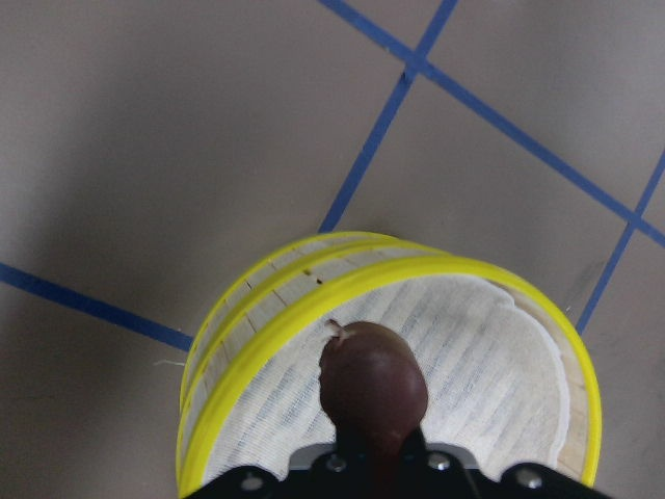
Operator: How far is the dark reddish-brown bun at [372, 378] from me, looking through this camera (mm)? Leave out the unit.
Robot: 127
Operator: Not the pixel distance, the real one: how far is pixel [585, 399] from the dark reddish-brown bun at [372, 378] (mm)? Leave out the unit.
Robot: 195
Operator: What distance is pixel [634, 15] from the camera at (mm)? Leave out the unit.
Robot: 383
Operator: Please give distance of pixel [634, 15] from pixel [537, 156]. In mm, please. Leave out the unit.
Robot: 143
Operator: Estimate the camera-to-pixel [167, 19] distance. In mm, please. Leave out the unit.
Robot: 280
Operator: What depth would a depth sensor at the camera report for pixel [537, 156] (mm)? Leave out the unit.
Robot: 374
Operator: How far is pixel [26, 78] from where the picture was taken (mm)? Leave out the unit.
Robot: 262
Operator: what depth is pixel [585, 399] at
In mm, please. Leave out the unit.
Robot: 265
